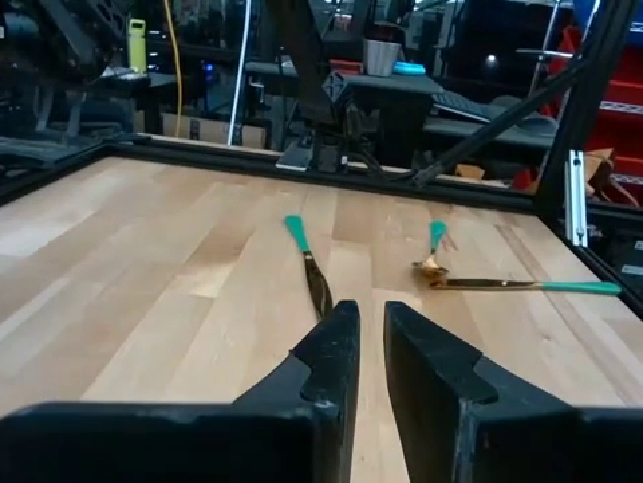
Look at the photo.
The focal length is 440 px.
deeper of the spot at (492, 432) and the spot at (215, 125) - The spot at (215, 125).
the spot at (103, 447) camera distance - 0.03 meters.
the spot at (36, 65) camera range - 0.32 meters.
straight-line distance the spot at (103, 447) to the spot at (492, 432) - 0.04 meters.
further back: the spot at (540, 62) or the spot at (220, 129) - The spot at (220, 129).
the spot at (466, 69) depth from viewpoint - 3.26 meters.
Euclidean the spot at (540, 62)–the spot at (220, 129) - 2.13 meters.
